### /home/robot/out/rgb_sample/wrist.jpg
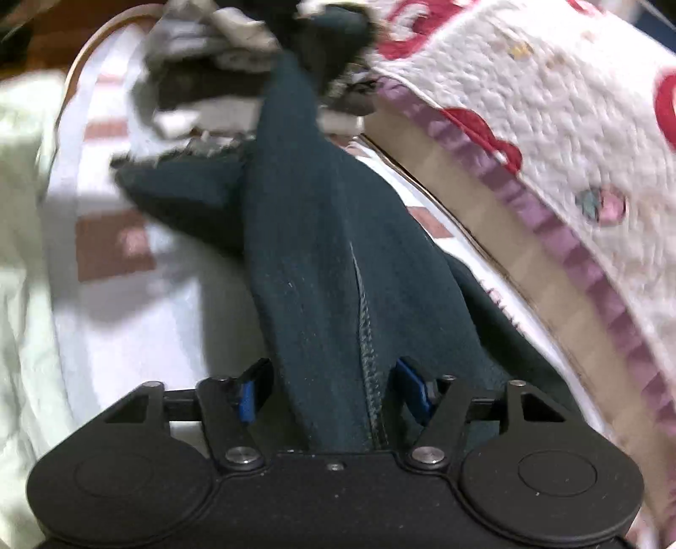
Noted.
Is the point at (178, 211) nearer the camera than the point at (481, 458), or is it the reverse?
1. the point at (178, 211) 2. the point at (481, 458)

2

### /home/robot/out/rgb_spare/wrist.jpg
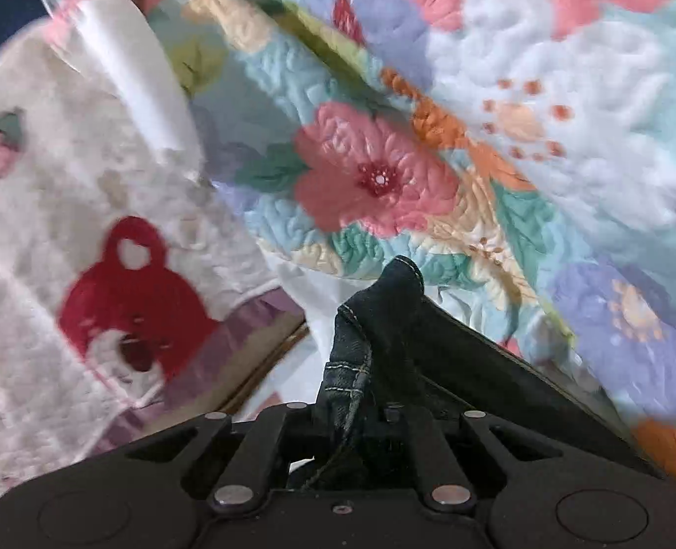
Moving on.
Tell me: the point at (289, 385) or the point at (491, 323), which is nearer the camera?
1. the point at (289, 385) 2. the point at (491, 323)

2

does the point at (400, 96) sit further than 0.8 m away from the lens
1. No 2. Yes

1

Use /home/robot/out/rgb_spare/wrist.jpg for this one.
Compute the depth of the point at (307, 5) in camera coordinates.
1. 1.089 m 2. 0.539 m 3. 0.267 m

3

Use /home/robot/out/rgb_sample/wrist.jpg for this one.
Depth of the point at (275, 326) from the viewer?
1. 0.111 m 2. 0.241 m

1

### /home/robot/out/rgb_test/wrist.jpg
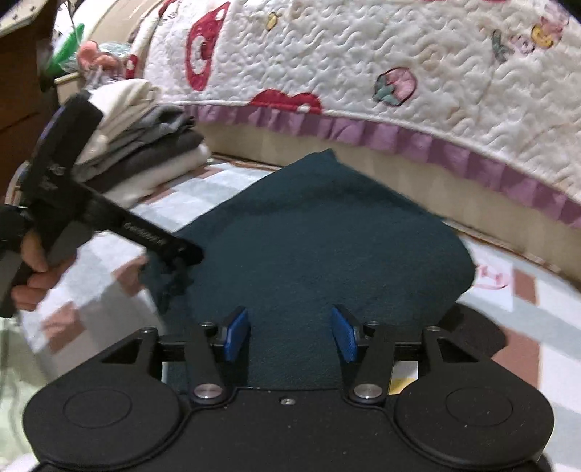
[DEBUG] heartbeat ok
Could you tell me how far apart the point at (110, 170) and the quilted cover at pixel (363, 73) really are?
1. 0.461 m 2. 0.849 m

1

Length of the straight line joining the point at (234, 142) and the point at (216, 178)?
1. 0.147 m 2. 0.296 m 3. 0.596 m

1

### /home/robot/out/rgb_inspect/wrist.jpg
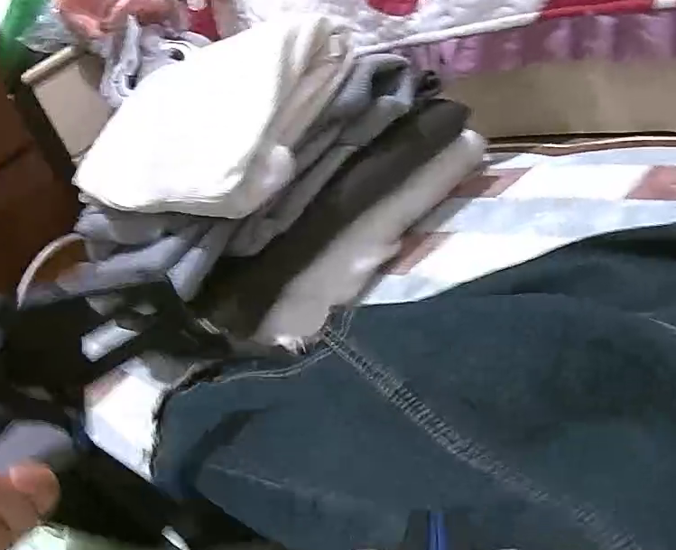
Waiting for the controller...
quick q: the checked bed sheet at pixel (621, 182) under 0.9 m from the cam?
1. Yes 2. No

1

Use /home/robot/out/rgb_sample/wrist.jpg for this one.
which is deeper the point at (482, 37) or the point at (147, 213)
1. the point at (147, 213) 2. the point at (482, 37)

2

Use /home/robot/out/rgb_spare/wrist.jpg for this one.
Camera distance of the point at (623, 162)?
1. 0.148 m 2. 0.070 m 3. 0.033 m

1

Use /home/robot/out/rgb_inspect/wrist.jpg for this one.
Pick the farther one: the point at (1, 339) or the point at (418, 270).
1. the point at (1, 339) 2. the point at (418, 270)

2

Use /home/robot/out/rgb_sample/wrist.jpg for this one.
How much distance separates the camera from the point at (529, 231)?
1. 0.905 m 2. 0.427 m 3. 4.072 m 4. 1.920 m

2

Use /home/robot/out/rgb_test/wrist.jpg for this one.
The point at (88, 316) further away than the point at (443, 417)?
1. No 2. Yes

2

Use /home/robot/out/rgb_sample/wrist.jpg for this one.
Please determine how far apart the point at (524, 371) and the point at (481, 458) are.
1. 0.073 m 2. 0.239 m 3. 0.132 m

2

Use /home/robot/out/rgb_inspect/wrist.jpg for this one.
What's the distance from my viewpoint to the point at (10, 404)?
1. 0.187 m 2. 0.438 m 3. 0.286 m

3

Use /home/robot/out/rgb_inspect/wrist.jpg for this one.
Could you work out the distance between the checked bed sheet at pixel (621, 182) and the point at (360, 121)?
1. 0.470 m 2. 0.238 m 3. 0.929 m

2

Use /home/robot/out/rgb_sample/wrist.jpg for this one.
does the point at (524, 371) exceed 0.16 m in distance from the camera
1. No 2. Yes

2

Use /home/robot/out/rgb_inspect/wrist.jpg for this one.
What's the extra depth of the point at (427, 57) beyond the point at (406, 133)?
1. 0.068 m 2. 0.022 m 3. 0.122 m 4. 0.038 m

3

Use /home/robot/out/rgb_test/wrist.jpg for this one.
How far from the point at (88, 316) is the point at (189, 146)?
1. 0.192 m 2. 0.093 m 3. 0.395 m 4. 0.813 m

3

